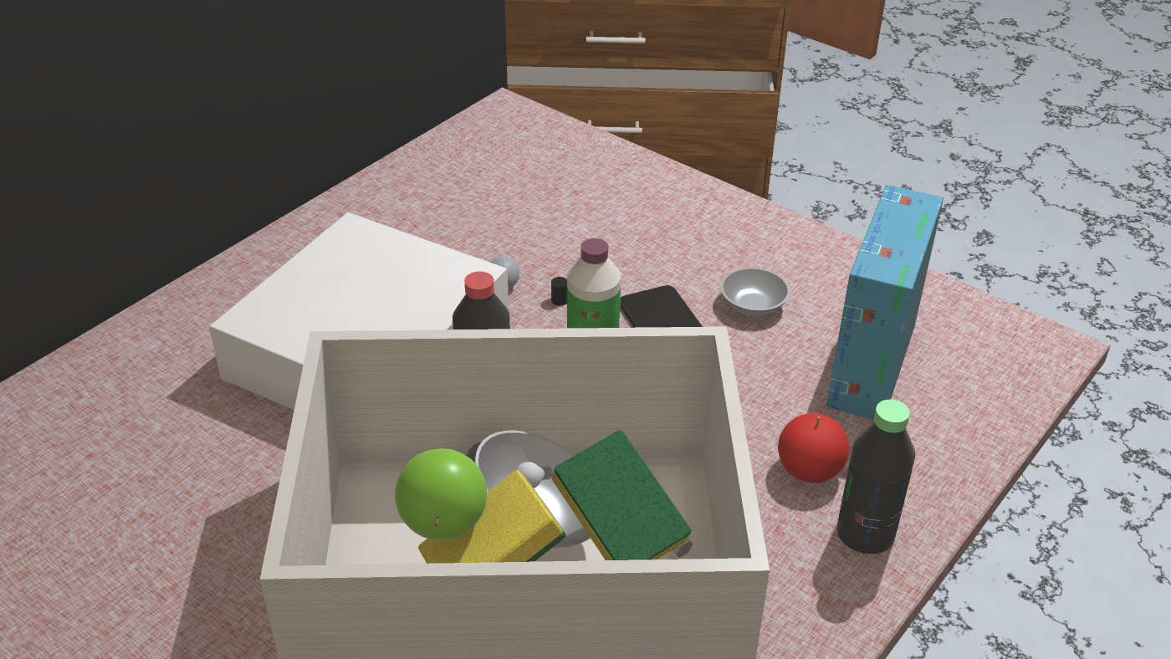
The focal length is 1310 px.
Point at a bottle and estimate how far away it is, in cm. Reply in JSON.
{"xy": [593, 288], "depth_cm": 142.5}
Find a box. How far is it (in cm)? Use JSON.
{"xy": [883, 300], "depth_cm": 130.8}
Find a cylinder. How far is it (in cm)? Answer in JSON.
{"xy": [559, 291], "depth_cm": 153.8}
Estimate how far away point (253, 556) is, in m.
1.255
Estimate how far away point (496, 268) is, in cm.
147.9
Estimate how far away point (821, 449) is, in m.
1.294
